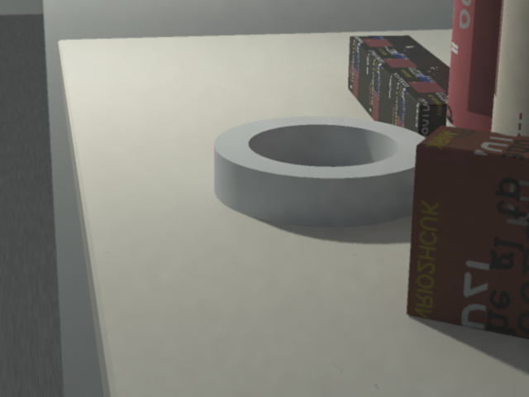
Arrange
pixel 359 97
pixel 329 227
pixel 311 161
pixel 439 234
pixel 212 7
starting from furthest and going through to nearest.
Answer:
pixel 212 7 > pixel 359 97 > pixel 311 161 > pixel 329 227 > pixel 439 234

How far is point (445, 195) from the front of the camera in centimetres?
40.7

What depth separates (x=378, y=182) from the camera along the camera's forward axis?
517mm

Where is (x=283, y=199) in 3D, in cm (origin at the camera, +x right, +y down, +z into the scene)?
(0.9, 0.1, 51.9)

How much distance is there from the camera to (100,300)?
44.0 centimetres

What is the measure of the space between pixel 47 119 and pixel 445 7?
2312 millimetres

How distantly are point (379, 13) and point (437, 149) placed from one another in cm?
68.4

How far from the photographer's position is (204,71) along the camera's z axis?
2.713 feet

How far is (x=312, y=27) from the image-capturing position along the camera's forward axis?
1.058 meters

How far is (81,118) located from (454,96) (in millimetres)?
261

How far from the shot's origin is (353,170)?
52.2 centimetres

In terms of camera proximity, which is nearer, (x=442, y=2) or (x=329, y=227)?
(x=329, y=227)

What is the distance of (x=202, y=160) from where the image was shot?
0.617 metres

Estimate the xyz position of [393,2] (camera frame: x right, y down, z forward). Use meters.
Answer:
(0.124, -0.188, 1.066)

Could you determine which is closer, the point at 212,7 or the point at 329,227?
the point at 329,227

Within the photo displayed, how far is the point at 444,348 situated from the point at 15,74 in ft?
11.639

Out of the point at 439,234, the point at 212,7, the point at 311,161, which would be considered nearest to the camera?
the point at 439,234

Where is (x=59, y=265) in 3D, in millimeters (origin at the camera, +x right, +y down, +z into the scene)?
(-199, 66, 1084)

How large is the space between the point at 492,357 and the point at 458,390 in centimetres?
2.9

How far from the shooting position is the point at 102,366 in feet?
1.394

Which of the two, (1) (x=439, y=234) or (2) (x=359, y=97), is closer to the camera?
(1) (x=439, y=234)

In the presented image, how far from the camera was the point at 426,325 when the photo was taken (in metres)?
0.421

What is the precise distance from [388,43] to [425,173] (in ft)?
1.141
